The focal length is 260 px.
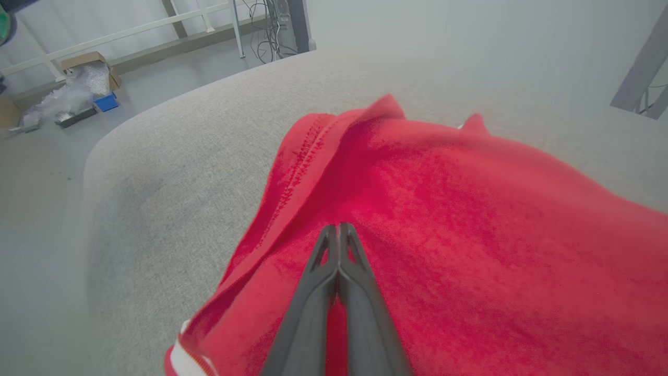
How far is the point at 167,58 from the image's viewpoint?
206.2 centimetres

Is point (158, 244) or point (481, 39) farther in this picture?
point (481, 39)

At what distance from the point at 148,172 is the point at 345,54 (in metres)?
0.387

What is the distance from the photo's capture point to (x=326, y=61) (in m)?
0.445

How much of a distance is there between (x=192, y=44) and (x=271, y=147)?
2.552 metres

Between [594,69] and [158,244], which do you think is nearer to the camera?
[158,244]

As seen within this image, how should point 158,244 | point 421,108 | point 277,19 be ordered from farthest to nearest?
point 277,19 → point 421,108 → point 158,244

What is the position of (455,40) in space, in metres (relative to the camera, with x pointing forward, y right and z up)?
(0.619, 0.297, 0.408)

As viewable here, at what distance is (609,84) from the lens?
0.434 m

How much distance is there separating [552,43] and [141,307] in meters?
0.726

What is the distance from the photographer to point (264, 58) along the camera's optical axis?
174.7cm

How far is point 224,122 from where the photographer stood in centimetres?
30.6

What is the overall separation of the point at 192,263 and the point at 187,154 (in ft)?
0.482

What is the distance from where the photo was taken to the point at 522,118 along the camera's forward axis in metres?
0.231

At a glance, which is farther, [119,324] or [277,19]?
[277,19]

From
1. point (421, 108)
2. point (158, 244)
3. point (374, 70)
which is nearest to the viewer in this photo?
point (158, 244)

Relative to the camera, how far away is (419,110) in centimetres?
25.9

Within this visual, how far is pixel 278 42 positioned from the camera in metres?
1.625

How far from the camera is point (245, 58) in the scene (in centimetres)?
185.6

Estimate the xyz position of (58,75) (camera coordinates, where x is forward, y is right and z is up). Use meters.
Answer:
(1.465, -1.666, 0.803)

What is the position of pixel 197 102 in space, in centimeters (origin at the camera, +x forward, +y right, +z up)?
(37.1, -19.8, 15.4)

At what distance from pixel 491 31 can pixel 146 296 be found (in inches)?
29.32

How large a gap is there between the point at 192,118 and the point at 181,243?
0.710ft
